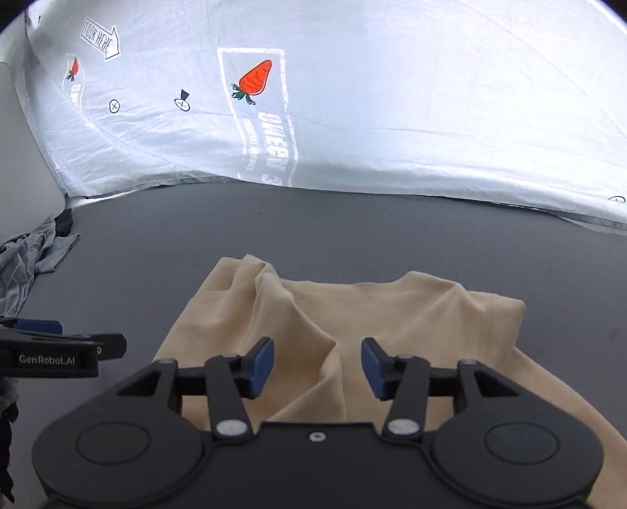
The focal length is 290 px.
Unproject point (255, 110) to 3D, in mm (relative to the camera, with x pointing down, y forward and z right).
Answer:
(-192, 300, -76)

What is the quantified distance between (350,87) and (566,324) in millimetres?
294

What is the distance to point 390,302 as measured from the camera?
0.737ft

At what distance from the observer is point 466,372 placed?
7.9 centimetres

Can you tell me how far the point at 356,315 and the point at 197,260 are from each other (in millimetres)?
186

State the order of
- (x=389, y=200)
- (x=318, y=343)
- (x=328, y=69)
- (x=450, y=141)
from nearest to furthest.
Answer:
(x=318, y=343), (x=328, y=69), (x=450, y=141), (x=389, y=200)

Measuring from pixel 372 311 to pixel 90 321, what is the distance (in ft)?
1.00

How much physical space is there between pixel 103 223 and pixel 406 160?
516 millimetres

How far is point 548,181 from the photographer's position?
0.25 meters

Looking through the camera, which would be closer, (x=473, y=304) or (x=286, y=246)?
(x=473, y=304)

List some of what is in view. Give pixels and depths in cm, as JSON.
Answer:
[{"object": "dark table", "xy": [353, 219], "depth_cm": 31.4}]

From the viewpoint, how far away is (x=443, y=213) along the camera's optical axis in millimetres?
303

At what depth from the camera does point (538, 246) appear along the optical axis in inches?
9.77

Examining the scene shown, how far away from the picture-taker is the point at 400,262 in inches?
10.19

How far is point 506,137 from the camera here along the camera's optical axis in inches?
8.96

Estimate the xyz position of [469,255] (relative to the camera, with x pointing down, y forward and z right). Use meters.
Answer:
(-0.017, 0.253, 0.143)

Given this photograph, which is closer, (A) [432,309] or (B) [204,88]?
(A) [432,309]

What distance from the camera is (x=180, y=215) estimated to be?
0.38m
